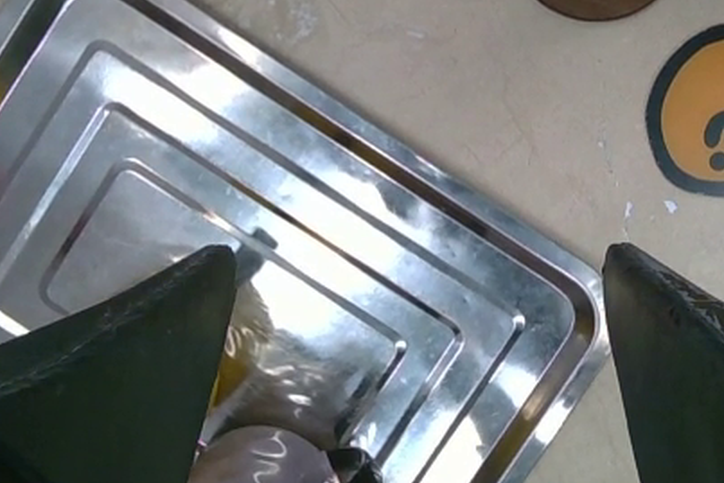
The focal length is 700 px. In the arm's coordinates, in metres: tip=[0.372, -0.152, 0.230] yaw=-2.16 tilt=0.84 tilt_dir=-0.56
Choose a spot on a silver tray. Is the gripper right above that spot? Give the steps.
Silver tray: pixel (114, 135)
Spot straight below the gripper: (450, 195)
Gap right in the picture: about -0.173 m
Gap up in the picture: about 0.031 m
Picture right, in the arm's axes = (cos(yaw), sin(yaw)) = (cos(-2.16), sin(-2.16)) = (-0.556, -0.831)
Picture up, in the arm's axes = (-sin(yaw), cos(yaw)) = (0.831, -0.556)
Move = gap right * picture right + gap up * picture up = -0.173 * (-0.556, -0.831) + 0.031 * (0.831, -0.556) = (0.122, 0.127) m
Goal = tip + move = (0.372, -0.152) + (0.122, 0.127) = (0.494, -0.025) m
Distance to move = sqrt(0.122^2 + 0.127^2) = 0.176 m
Lined up (within 0.02 m)? 0.176 >= 0.02, so no
